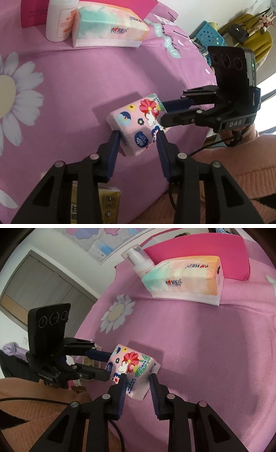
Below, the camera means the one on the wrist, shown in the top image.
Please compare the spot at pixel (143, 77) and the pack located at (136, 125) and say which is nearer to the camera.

The pack located at (136, 125)

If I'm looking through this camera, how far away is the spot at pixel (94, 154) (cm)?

About 7.9cm

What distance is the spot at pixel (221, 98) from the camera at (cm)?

About 14.2cm

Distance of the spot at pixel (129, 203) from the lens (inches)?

About 4.6in

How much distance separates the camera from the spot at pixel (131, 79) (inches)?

About 7.5in

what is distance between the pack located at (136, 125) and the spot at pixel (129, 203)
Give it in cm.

About 10.1cm

